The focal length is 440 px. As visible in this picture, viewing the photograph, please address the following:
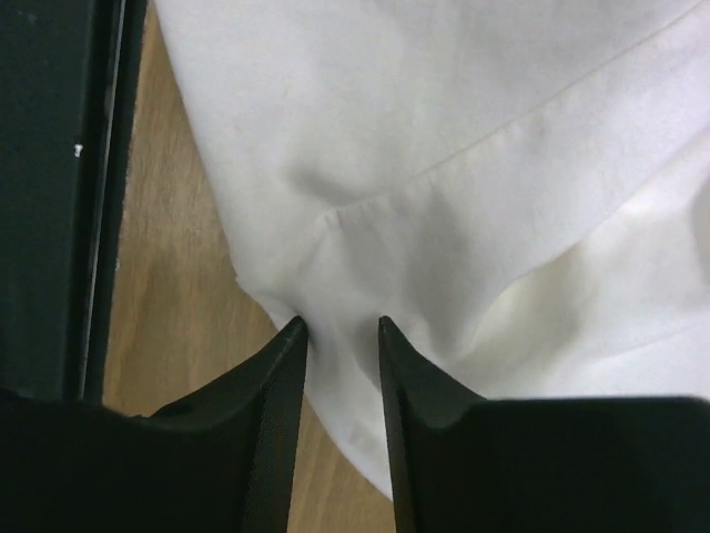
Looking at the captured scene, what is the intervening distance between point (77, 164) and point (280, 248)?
7.0cm

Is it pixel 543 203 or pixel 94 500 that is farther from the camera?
pixel 543 203

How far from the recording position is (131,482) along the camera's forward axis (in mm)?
40

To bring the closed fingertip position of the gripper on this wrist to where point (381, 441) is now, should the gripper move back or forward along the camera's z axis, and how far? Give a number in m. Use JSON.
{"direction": "forward", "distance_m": 0.022}

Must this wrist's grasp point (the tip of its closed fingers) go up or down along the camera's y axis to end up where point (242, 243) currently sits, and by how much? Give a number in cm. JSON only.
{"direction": "up", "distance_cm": 2.8}

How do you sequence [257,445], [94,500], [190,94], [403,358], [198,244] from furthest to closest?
[198,244] → [190,94] → [403,358] → [257,445] → [94,500]

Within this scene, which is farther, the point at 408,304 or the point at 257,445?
the point at 408,304

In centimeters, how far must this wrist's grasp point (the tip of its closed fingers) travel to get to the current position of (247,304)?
3.5

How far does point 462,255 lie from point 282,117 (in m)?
0.067

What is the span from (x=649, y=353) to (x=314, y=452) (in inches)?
5.19

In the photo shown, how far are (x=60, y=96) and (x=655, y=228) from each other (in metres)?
0.188

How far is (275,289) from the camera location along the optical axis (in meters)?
0.144

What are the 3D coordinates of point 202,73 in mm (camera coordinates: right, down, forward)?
(-44, -55, 122)

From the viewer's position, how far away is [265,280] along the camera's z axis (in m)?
0.144

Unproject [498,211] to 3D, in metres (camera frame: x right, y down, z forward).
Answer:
(0.042, -0.017, 0.128)

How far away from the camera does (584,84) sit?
0.398ft

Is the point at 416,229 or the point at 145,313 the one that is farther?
the point at 145,313

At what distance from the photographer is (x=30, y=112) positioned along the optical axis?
0.432 ft

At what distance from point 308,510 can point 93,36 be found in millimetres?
193

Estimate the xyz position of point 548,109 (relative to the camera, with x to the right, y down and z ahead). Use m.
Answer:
(0.054, -0.045, 0.123)

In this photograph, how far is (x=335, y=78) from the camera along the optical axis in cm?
12.3

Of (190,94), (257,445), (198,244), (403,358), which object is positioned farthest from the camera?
(198,244)

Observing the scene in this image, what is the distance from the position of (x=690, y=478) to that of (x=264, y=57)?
0.416ft

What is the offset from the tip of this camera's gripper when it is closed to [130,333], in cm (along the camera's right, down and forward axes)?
(-7.7, 0.4, 0.9)

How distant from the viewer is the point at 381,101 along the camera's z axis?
125 millimetres

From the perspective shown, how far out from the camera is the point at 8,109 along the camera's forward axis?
0.131 metres

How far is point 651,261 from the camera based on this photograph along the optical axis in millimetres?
136
